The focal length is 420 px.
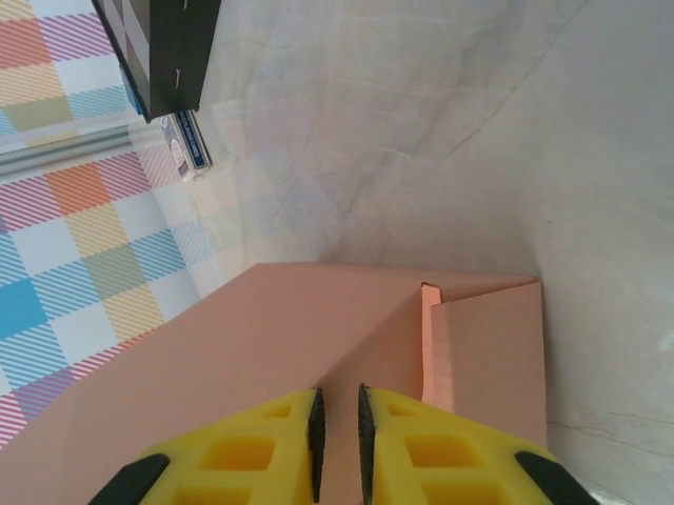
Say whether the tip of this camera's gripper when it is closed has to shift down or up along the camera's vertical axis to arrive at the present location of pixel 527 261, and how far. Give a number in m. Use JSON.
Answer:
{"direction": "up", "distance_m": 0.033}

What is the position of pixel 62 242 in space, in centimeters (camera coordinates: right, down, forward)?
(-50.0, -2.1, 76.1)

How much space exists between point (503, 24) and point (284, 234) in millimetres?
201

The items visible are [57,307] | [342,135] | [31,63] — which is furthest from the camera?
[57,307]

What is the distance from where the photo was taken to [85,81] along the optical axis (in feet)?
2.045

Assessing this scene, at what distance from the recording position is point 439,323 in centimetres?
11.2

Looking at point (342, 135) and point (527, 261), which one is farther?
point (342, 135)

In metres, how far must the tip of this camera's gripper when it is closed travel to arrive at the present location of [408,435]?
0.027

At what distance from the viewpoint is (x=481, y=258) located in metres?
0.138

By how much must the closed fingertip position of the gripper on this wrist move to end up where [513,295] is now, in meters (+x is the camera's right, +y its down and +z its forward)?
(0.050, -0.023, 0.023)

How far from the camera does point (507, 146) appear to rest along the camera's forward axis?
114 mm

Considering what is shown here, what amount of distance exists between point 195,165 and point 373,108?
0.805 ft

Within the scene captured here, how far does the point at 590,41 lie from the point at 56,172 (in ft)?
2.969

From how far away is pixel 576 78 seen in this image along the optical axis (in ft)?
0.304

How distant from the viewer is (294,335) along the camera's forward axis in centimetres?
12.8

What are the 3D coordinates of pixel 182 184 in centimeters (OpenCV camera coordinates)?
(-18.7, -8.7, 51.7)

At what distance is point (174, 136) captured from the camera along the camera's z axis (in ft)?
1.196

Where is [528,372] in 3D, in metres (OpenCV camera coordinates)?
(0.059, 0.036, 0.124)

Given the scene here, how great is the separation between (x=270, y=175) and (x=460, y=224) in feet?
0.511

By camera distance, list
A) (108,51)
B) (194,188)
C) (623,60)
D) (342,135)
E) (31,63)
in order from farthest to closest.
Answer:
1. (108,51)
2. (31,63)
3. (194,188)
4. (342,135)
5. (623,60)

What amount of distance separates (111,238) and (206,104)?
58.4 centimetres

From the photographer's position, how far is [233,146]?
0.999 feet

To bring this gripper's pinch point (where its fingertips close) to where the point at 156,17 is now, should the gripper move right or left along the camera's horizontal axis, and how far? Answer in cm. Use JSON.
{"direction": "left", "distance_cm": 9.4}

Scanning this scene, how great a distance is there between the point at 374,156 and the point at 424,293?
0.233 ft

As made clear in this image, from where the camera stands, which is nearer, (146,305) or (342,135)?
(342,135)

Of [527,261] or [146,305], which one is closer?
[527,261]

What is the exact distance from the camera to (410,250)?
170mm
